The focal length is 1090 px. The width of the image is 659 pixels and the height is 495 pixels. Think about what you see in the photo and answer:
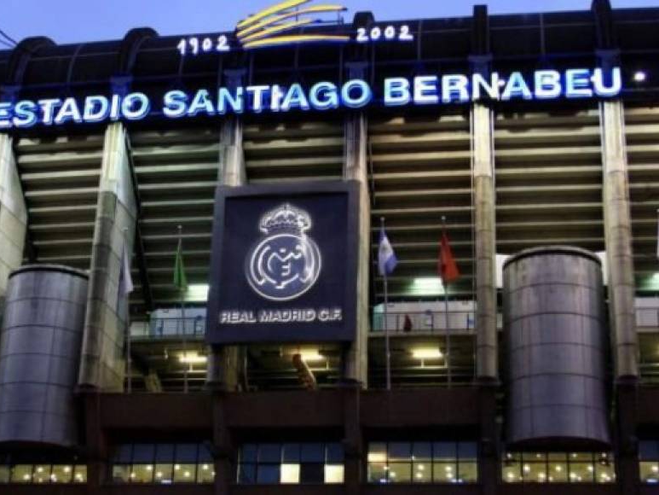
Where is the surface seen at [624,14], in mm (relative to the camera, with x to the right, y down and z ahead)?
(15588, -12277, 57930)

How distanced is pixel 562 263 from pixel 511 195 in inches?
258

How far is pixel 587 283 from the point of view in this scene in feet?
172

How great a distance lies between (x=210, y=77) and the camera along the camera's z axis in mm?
59142

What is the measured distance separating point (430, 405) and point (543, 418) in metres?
5.42

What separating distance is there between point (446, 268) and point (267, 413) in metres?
11.1

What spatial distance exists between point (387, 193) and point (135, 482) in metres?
19.8

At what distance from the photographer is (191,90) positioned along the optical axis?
59.3 meters

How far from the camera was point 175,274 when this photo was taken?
56068 mm

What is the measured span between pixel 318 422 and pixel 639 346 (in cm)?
1714

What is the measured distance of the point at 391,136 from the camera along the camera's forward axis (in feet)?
188

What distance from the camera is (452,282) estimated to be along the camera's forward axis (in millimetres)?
58300

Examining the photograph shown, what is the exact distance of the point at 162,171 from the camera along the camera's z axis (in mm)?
59715

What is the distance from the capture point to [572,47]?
57158 mm

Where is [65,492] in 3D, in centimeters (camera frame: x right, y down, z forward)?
(-1302, 1204, 5381)

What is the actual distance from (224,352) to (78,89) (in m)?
17.7

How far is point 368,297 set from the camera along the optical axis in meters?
59.7

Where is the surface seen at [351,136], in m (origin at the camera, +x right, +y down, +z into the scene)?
(1.14, -5.67, 56.23)
